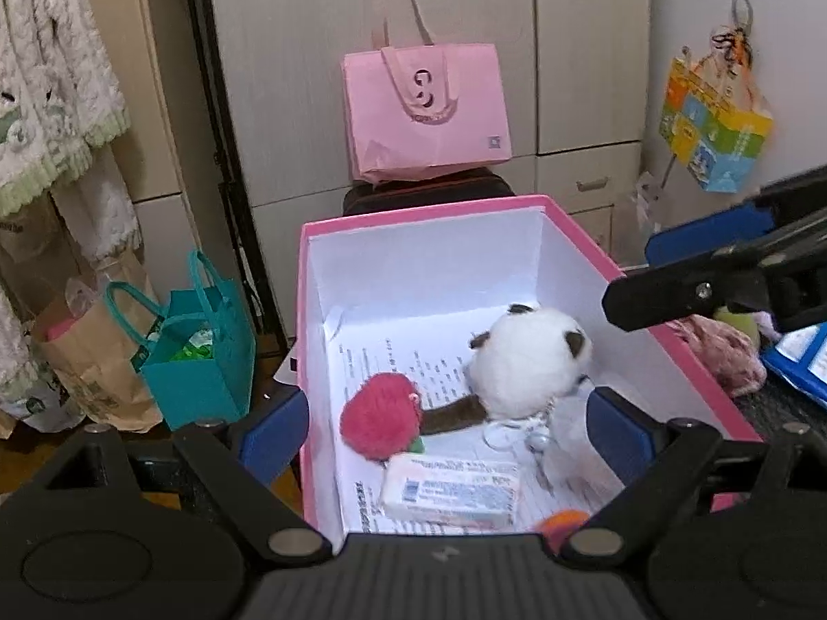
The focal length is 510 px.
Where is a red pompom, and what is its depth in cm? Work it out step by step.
Position in the image: (380, 419)
Endpoints: (354, 450), (413, 387)
Size in the image = √((413 - 354)² + (450 - 387)²) = 86 px
True size ≈ 5.6 cm
Depth = focal length · true size / size in the image = 510 · 5.6 / 86 = 33.2 cm
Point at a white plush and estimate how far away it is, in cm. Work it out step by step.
Position in the image: (525, 366)
Endpoints: (477, 396), (578, 324)
Size in the image = √((578 - 477)² + (396 - 324)²) = 124 px
True size ≈ 8.3 cm
Depth = focal length · true size / size in the image = 510 · 8.3 / 124 = 34.1 cm
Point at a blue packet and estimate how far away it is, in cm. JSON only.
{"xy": [814, 357], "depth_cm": 35.6}
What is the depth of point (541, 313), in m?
0.339
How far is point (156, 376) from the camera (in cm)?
85.2
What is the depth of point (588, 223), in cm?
140.3
